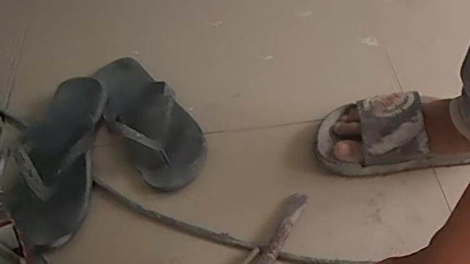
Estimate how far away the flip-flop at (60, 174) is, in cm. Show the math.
Endpoints: (70, 78), (41, 251)
True size ≈ 23.1 cm
Apparent size = √((70 − 41)² + (251 − 78)²) = 175 px
Focal length ≈ 480 px
Distance from the camera = focal length × true size / apparent size = 480 × 23.1 / 175 = 63.4 cm
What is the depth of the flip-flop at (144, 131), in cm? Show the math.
Endpoints: (110, 62), (190, 181)
True size ≈ 20.3 cm
Apparent size = √((190 − 110)² + (181 − 62)²) = 143 px
Distance from the camera = focal length × true size / apparent size = 480 × 20.3 / 143 = 68.1 cm
